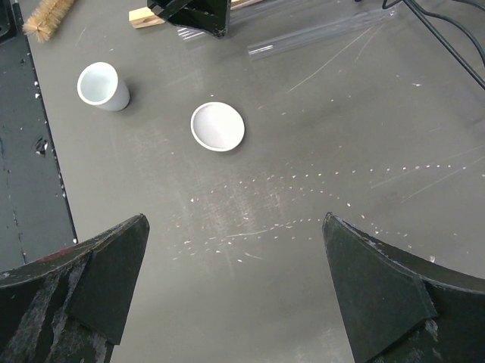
Operator: Does a leftward nudge carry the small white cup-like dish seen at column 101, row 88 away from the centre or toward the centre of the image?
Robot: Away from the centre.
Operator: If the small white cup-like dish seen at column 101, row 88 were pushed to the left in the image, would it end up nearer the photo's centre?
Robot: No.
